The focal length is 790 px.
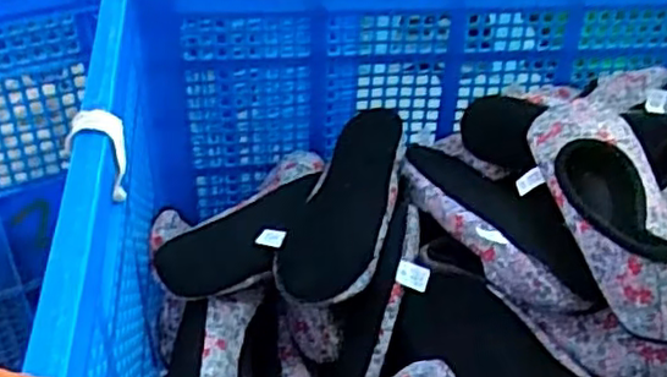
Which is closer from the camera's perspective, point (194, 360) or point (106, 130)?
point (106, 130)

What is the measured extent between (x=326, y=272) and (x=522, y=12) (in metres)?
0.391

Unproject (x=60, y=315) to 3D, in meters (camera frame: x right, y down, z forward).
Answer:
(-0.157, 0.073, 0.461)

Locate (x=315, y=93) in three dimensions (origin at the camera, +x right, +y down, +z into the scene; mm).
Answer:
(-20, -109, 919)

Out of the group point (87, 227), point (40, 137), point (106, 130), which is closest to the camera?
point (87, 227)

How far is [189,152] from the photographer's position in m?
0.954

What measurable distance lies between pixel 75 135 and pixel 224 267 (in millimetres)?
216

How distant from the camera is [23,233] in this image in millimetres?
984

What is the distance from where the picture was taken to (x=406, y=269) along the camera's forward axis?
2.345 ft

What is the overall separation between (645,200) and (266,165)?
0.469 meters

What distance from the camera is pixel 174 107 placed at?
0.920 m

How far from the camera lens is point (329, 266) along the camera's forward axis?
29.19 inches

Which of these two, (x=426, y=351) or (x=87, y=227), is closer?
(x=87, y=227)

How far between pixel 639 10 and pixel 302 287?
0.528 meters

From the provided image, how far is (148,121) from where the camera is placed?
930 mm

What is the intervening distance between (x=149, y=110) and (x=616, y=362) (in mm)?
574

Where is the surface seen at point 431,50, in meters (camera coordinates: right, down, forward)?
(0.113, -0.157, 0.904)

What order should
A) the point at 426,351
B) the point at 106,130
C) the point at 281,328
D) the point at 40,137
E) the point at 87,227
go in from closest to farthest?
the point at 87,227, the point at 106,130, the point at 426,351, the point at 281,328, the point at 40,137

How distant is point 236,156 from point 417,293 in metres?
0.339

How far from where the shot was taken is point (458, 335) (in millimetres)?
692

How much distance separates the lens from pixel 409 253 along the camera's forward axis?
73.1cm

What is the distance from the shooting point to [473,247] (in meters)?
0.693

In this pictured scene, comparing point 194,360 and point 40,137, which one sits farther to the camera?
point 40,137
